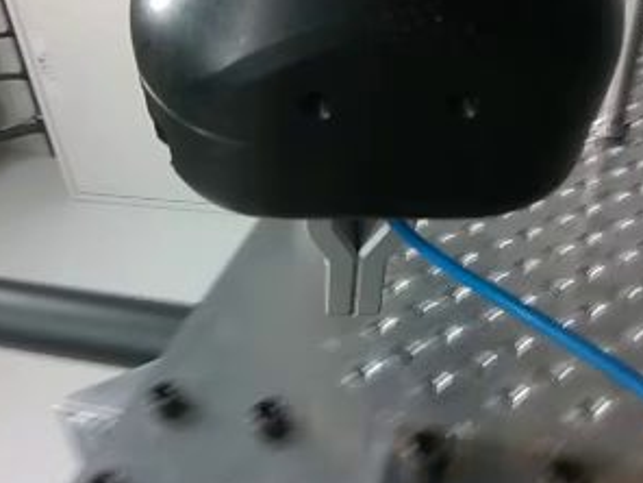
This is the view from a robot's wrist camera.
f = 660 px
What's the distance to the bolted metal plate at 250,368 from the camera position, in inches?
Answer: 7.5
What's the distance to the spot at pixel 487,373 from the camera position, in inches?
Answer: 7.2
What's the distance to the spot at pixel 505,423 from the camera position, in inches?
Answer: 6.6
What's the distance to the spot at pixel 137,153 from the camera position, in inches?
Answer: 62.6
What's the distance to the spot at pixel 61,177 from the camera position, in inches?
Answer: 71.9
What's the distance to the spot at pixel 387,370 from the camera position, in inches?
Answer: 7.4
